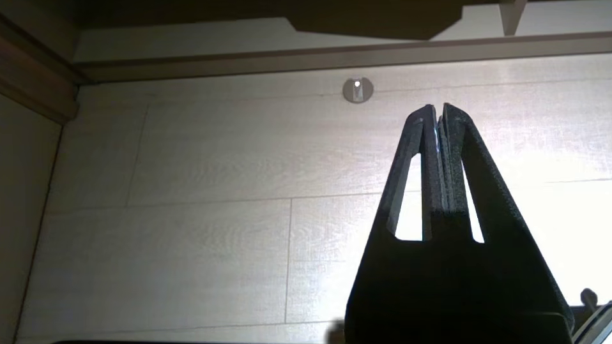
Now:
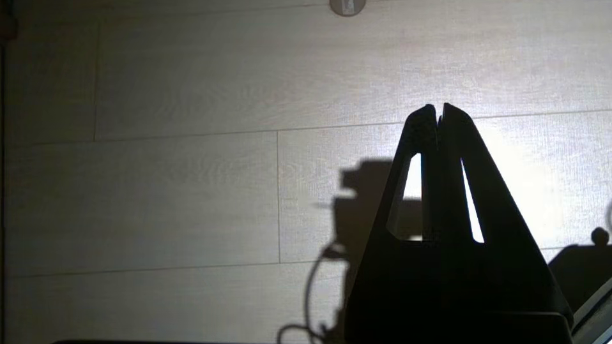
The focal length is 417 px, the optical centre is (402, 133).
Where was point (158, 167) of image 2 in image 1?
[180, 231]
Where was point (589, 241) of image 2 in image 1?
[578, 302]
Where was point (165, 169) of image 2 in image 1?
[187, 232]
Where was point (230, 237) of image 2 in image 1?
[241, 297]
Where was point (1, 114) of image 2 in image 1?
[49, 182]
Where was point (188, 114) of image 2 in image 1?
[214, 183]
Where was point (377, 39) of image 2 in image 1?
[382, 121]
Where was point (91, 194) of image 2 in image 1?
[114, 256]
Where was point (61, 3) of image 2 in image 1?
[118, 91]
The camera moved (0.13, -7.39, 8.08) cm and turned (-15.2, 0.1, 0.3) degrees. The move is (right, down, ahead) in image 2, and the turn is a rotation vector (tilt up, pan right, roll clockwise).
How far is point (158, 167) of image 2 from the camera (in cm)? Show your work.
Match in image 1: (180, 231)
Lens distortion: small
With the camera's turn undone = (180, 231) rotated by (15.2, -0.1, -0.3) degrees = (185, 120)
Disparity in y = 120 - 167 = -47 px
Pixels from centre = 120 - 133 = -13 px
Depth = (focal length * move down - pixels from centre * move ahead) / disparity = (417 * (-7.39) - (-13) * 8.08) / (-47) = (-3081.63 - (-105.04)) / (-47) = -2976.59 / (-47) = 63.3 cm
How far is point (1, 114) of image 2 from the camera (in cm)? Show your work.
Match in image 1: (49, 182)
Lens distortion: too large to triangulate
Depth by eye ≈ 64.7 cm
